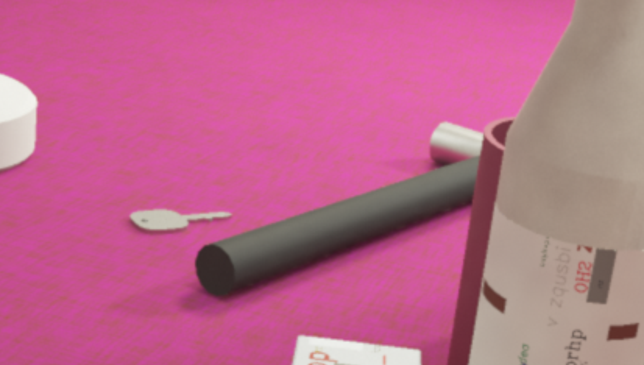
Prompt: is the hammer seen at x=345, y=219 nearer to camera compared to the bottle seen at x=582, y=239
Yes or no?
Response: No

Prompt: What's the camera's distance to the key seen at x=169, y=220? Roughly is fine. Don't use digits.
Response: Twenty-seven inches

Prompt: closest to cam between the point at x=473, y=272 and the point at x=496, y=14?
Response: The point at x=473, y=272

